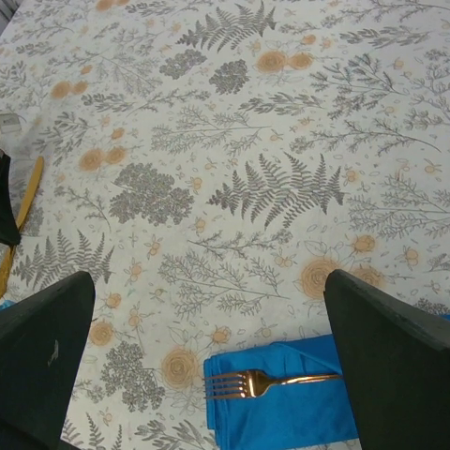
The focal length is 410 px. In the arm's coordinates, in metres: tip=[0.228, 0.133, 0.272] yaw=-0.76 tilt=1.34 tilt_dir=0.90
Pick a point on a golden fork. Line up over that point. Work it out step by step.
Golden fork: pixel (247, 383)
Spot straight below the gripper: (303, 365)
Gap right in the image ≈ -0.052 m
Gap up in the image ≈ -0.015 m
Image right, in the arm's axes = (cos(yaw), sin(yaw)) = (cos(-0.76), sin(-0.76)) = (0.725, -0.689)
Image up, in the arm's axes = (-sin(yaw), cos(yaw)) = (0.689, 0.725)
Move = gap right × image right + gap up × image up = -0.052 × (0.725, -0.689) + (-0.015) × (0.689, 0.725) = (-0.048, 0.025) m
Goal = tip + move = (0.228, 0.133) + (-0.048, 0.025) = (0.180, 0.158) m
Distance to move = √((-0.048)² + 0.025²) = 0.054 m
Lined up to begin with (within 0.02 m)? 0.054 ≥ 0.02, so no
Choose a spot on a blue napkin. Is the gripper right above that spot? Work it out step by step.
Blue napkin: pixel (299, 416)
Spot straight below the gripper: (303, 365)
Gap right in the image ≈ -0.007 m
Gap up in the image ≈ -0.043 m
Image right, in the arm's axes = (cos(yaw), sin(yaw)) = (cos(-0.76), sin(-0.76)) = (0.725, -0.689)
Image up, in the arm's axes = (-sin(yaw), cos(yaw)) = (0.689, 0.725)
Move = gap right × image right + gap up × image up = -0.007 × (0.725, -0.689) + (-0.043) × (0.689, 0.725) = (-0.035, -0.026) m
Goal = tip + move = (0.228, 0.133) + (-0.035, -0.026) = (0.193, 0.107) m
Distance to move = √((-0.035)² + (-0.026)²) = 0.044 m
Lined up (within 0.02 m)? 0.044 ≥ 0.02, so no
